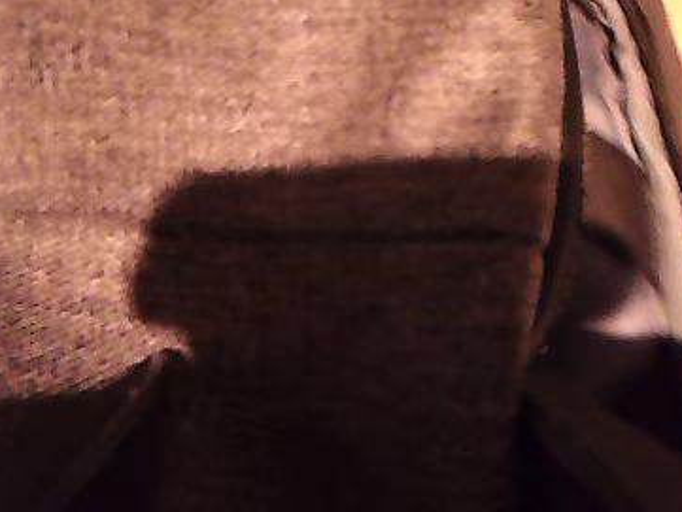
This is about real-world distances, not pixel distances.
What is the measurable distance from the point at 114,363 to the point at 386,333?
39 millimetres

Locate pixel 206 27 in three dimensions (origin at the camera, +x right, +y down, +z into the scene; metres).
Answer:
(-0.019, -0.033, 0.120)

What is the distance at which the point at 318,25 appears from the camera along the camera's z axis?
11.9 cm

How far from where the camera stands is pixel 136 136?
0.122 m

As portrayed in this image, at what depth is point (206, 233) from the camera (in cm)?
12.2

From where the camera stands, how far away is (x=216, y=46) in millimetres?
120

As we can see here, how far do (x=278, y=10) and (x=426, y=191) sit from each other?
0.033 m

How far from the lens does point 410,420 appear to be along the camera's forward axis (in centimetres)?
11.9

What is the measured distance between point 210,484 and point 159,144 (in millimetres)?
48

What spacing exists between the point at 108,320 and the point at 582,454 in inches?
2.58

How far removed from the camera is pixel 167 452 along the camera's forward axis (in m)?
0.117

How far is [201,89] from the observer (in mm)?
121

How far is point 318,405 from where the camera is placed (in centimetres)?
12.0

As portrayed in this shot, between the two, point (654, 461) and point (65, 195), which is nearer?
point (654, 461)

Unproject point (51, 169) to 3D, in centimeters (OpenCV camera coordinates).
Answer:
(-4.2, -1.3, 12.2)

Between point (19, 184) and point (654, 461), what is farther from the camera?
point (19, 184)

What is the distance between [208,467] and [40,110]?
0.056 meters

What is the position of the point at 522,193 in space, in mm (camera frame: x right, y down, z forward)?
(24, -8, 115)

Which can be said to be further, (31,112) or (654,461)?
(31,112)

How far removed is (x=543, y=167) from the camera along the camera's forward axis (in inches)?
4.52
